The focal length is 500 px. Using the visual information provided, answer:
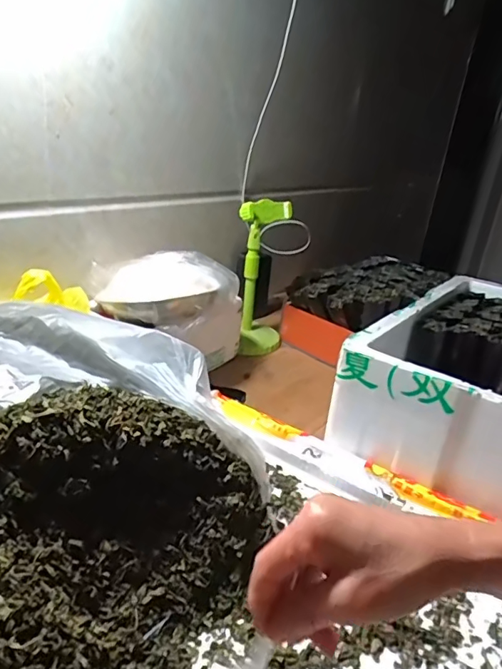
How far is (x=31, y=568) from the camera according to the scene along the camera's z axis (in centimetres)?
33.8

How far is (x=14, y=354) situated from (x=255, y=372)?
42.6cm

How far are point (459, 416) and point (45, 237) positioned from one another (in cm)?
55.1

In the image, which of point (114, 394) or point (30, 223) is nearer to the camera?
point (114, 394)

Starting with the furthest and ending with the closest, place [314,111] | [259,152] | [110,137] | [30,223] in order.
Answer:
1. [259,152]
2. [314,111]
3. [110,137]
4. [30,223]

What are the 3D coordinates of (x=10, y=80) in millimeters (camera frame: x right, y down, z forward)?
(-271, -286, 561)

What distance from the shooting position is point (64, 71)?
604mm

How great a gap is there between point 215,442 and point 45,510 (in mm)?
147

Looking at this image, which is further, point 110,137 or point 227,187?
point 227,187

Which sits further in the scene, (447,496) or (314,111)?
(314,111)

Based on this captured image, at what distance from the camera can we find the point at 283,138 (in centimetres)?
134.4

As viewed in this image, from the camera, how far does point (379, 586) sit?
25.0 cm

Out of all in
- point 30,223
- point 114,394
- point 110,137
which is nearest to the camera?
point 114,394

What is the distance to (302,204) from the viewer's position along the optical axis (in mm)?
1504

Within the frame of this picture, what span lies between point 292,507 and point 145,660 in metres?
0.205

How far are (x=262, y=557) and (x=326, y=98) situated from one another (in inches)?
41.90

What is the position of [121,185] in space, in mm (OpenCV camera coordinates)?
(-198, -227, 760)

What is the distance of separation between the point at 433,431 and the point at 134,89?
1.981 feet

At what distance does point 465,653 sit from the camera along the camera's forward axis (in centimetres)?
37.2

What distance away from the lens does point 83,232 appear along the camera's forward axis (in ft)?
2.359

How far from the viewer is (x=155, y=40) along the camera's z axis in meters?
0.698

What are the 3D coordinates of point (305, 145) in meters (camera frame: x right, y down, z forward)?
(0.147, -0.510, 1.345)

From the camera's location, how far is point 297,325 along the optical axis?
0.901 meters
